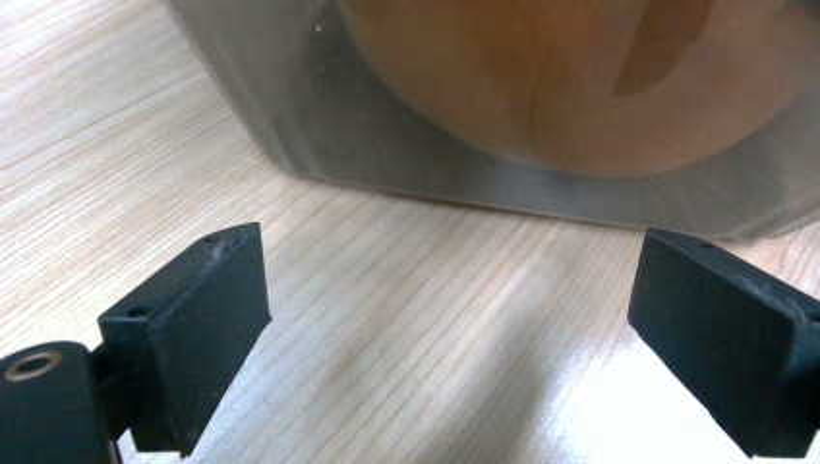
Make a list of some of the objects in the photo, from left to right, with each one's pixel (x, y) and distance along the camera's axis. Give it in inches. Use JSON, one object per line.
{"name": "brown round object", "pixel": [602, 87], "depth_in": 3.6}
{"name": "clear plastic container", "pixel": [691, 116], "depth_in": 3.6}

